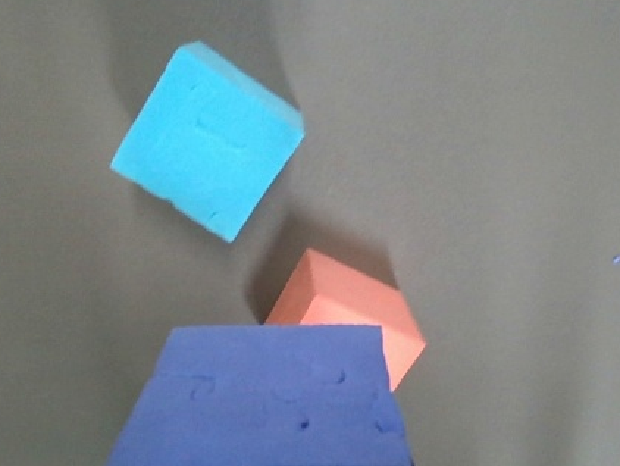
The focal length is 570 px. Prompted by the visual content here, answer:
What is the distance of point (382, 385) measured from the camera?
137mm

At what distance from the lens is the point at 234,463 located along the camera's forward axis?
0.360 ft

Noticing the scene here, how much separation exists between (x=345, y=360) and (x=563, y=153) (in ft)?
0.719

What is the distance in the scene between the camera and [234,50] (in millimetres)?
282

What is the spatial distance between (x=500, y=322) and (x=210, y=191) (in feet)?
0.656

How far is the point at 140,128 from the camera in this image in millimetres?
234

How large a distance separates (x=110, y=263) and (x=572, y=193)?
0.854ft

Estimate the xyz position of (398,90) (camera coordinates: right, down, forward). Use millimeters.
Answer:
(45, -73, 293)

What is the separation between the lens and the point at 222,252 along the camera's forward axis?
12.50 inches

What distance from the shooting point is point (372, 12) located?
0.279 meters

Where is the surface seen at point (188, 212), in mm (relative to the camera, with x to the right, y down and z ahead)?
(-53, -9, 247)

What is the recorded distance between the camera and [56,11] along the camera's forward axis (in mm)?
270

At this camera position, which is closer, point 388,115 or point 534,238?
point 388,115

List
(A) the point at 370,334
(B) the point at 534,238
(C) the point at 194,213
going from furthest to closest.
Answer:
1. (B) the point at 534,238
2. (C) the point at 194,213
3. (A) the point at 370,334

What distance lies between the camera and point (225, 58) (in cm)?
28.3

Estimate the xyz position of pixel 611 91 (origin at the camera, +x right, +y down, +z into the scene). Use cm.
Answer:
(15.9, -7.4, 29.9)

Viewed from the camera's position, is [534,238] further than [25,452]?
No

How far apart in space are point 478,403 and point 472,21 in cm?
23.1

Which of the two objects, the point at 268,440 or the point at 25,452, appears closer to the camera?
the point at 268,440

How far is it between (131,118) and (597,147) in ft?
0.812

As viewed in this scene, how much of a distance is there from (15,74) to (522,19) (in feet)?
0.824

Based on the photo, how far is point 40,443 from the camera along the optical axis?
355 mm

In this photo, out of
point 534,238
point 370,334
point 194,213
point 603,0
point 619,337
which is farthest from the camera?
point 619,337
